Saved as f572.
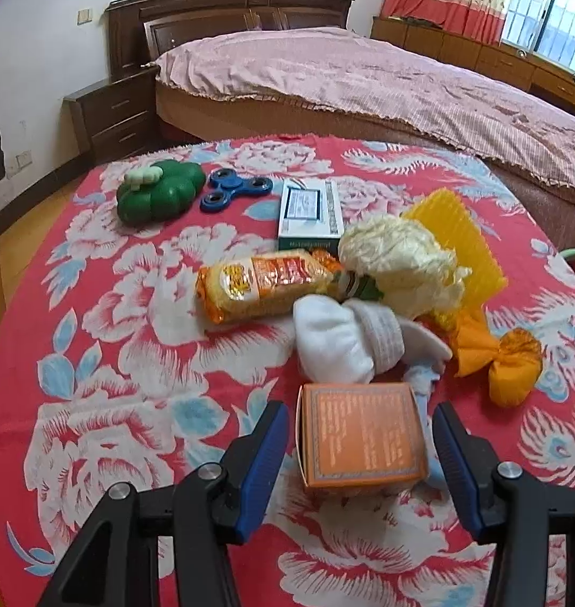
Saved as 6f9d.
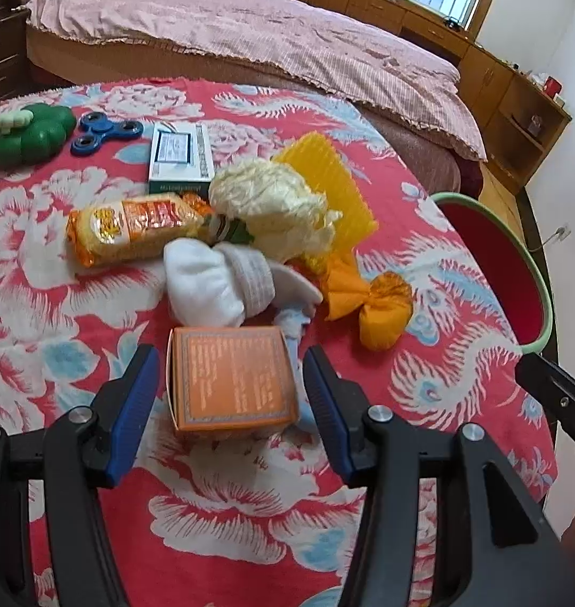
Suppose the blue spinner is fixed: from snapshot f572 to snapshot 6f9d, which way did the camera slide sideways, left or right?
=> right
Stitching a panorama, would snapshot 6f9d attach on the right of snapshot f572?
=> yes
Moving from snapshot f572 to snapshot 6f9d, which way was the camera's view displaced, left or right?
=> right
